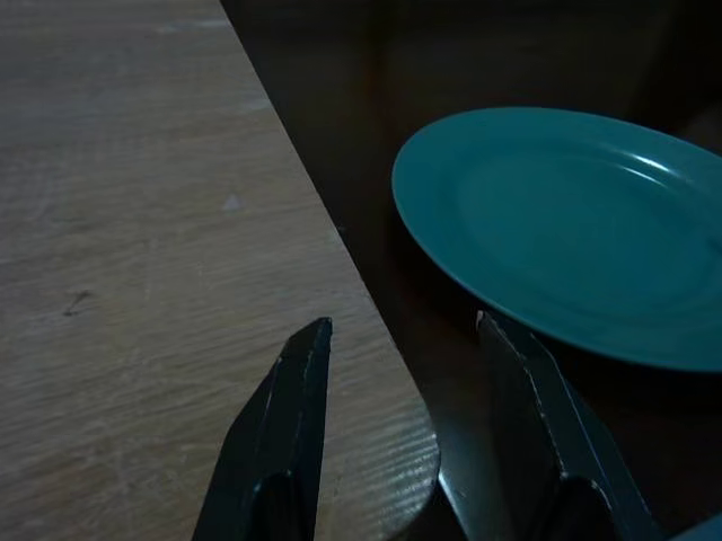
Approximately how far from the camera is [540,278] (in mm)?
211

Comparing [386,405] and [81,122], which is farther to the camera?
[81,122]

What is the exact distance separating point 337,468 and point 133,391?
0.069m

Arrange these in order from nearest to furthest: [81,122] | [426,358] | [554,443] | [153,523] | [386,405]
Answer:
[554,443] < [153,523] < [386,405] < [426,358] < [81,122]

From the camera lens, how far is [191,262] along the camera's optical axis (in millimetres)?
186

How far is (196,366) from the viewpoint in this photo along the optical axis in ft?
0.490

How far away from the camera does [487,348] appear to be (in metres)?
0.102

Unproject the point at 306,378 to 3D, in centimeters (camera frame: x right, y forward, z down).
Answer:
(-1.2, 8.3, 2.1)

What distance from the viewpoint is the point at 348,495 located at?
0.403 feet

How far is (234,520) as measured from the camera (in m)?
0.059

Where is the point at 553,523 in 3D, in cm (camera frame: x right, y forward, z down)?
(2.8, 6.9, 4.0)

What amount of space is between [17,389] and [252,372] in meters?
0.072

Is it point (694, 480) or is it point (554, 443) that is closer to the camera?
point (554, 443)

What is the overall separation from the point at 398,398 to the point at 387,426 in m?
0.011

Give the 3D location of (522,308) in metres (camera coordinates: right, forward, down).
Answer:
(0.061, 0.182, 0.017)

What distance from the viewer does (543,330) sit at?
0.170 m

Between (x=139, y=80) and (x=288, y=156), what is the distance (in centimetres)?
15.1

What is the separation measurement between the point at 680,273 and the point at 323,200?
0.185 m

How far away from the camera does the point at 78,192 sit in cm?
21.8

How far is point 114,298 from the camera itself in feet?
0.554

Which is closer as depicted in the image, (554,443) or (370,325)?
(554,443)

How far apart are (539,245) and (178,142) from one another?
208mm

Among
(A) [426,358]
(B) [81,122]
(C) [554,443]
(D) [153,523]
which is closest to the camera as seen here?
(C) [554,443]
